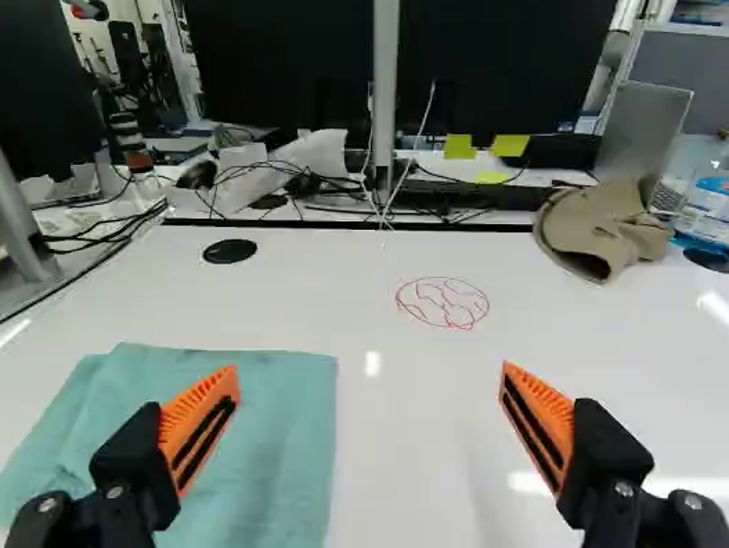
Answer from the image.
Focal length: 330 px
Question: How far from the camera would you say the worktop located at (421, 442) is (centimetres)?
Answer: 27.4 centimetres.

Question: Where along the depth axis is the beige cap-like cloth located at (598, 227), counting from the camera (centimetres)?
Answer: The depth is 58.6 centimetres.

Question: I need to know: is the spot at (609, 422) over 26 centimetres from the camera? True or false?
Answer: false

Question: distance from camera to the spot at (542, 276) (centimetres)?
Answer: It's 51.2 centimetres away.

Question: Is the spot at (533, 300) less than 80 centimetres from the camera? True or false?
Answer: true

